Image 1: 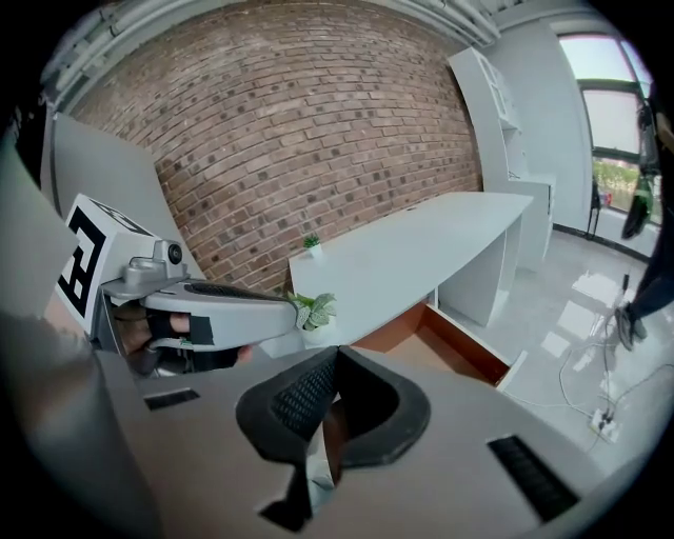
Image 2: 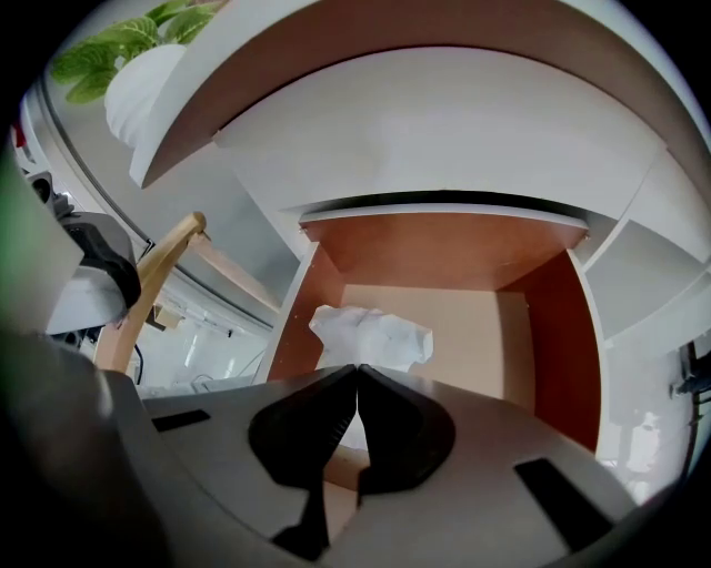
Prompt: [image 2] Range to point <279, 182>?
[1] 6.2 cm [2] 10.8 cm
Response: [2] 10.8 cm

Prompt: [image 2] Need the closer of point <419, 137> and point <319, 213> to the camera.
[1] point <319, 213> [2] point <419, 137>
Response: [2] point <419, 137>

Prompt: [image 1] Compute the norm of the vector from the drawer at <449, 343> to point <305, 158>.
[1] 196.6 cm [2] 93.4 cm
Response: [2] 93.4 cm

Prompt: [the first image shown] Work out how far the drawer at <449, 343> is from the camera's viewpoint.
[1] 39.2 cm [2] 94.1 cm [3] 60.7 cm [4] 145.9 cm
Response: [1] 39.2 cm

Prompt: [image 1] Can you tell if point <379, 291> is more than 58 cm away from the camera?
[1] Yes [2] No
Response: [2] No

